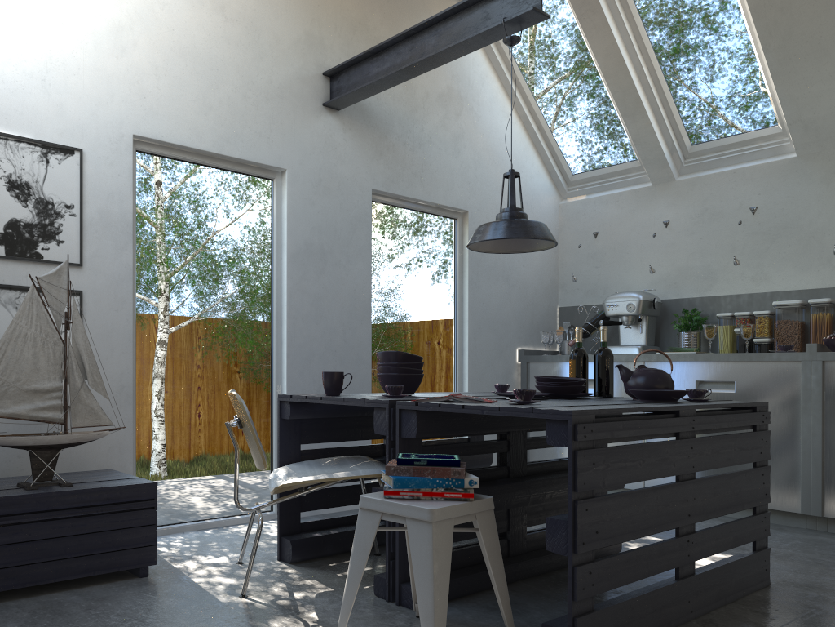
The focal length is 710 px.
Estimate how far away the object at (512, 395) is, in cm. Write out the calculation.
Edges: (496, 396), (547, 394)
Actual span ≈ 22.6 cm
Apparent span = √((547 - 496)² + (396 - 394)²) = 51 px
Depth = focal length · actual span / apparent span = 710 · 22.6 / 51 = 314.6 cm
